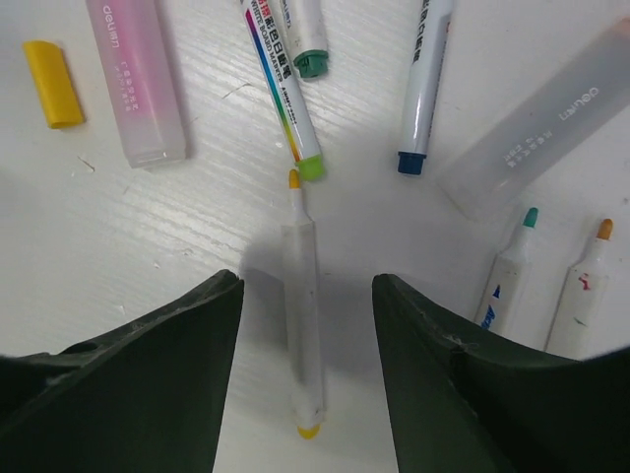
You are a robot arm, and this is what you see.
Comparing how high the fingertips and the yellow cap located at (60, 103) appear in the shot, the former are lower.
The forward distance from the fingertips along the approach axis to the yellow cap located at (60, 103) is 5 centimetres.
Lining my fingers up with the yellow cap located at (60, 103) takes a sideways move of 9 centimetres to the left.
